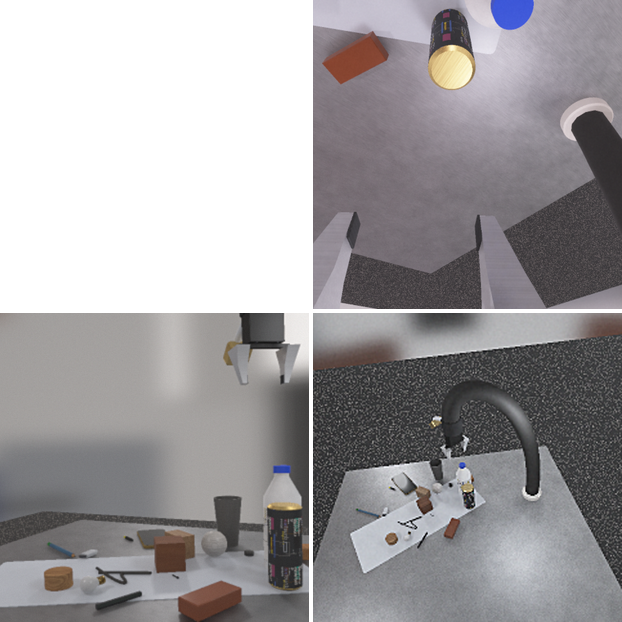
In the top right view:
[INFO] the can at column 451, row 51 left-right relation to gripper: right
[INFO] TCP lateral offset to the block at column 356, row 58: left by 4.8 inches
